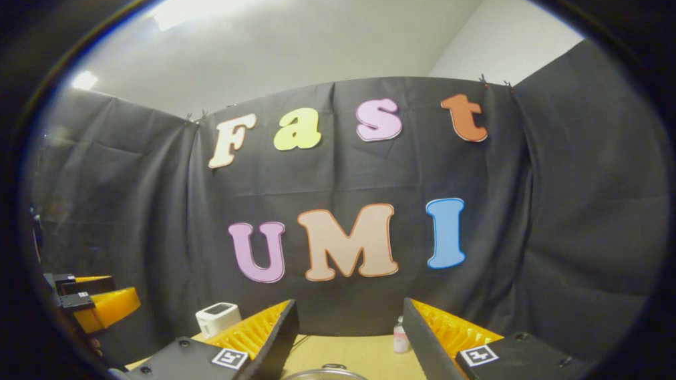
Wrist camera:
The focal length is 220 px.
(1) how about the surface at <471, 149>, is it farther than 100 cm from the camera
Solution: no
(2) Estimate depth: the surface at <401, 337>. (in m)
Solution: 0.554 m from the camera.
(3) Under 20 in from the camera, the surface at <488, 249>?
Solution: no
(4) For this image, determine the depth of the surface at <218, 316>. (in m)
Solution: About 0.638 m.
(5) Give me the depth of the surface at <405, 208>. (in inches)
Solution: It's about 30.5 in away.
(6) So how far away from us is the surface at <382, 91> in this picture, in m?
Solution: 0.938 m, roughly.
